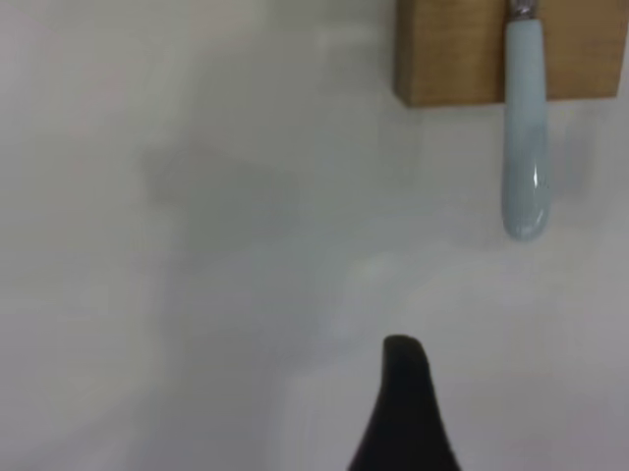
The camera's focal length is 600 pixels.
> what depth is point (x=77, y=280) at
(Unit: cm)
It's 23.2 cm away.
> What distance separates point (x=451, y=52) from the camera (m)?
Estimated at 0.179 m.
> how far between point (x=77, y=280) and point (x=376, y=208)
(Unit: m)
Roughly 0.118 m in a straight line.
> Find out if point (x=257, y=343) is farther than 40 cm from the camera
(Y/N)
N.
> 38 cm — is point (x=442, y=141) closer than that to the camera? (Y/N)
Y.
